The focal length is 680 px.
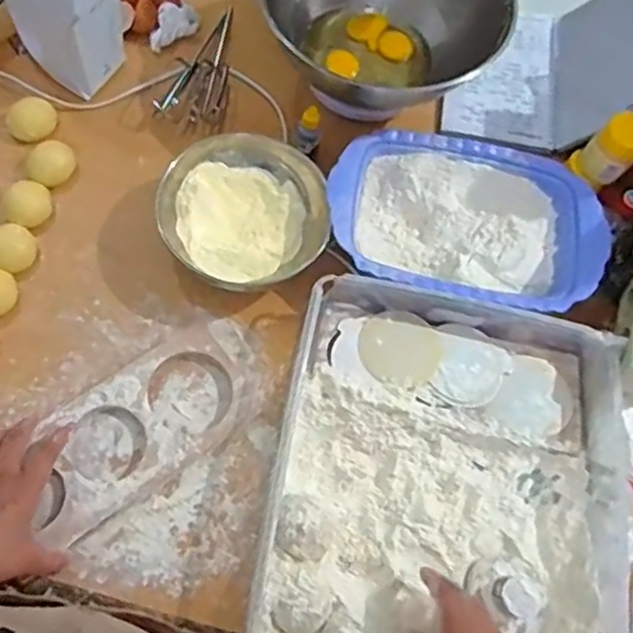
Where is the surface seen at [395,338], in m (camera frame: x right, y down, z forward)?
(0.073, 0.020, 0.664)

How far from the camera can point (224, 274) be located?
26.21 inches

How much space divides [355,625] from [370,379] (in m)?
0.205

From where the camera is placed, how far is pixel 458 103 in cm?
81.6

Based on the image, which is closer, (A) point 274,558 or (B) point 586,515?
(A) point 274,558

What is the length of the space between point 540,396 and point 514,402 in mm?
25

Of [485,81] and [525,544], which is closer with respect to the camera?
[525,544]

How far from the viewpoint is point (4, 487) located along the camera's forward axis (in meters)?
0.521

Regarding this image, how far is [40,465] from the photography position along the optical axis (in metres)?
0.545

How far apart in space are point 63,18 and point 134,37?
14.4cm

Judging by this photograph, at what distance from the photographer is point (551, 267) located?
0.711 metres

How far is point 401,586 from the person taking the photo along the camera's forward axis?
0.585 metres

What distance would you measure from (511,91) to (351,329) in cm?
39.1

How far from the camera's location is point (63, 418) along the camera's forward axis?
0.603m

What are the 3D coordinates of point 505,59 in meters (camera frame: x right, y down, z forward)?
(0.231, -0.319, 0.854)

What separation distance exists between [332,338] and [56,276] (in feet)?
0.939

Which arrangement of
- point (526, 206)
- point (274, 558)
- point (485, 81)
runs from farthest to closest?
point (485, 81) > point (526, 206) > point (274, 558)

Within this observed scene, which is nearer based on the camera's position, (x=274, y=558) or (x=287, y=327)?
(x=274, y=558)

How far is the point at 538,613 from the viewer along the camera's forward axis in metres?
0.584

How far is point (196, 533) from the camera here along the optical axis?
0.601 m

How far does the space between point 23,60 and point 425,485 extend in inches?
25.60

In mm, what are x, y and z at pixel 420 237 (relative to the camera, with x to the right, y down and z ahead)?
(107, -84, 729)

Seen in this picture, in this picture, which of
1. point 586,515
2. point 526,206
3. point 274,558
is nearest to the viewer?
point 274,558
